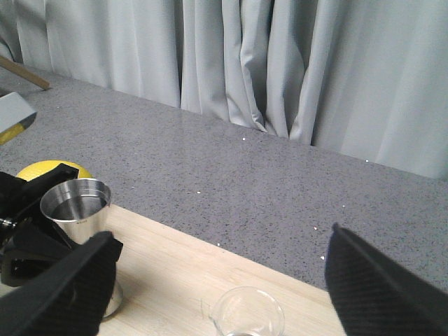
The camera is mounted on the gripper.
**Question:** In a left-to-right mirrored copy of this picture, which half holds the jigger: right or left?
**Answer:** right

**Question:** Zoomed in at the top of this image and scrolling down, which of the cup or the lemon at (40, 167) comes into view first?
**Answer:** the lemon

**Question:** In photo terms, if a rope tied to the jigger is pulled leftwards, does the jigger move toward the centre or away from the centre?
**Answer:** away from the centre

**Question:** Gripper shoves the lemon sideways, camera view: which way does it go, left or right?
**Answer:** left

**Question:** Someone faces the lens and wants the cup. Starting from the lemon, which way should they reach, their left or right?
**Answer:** left

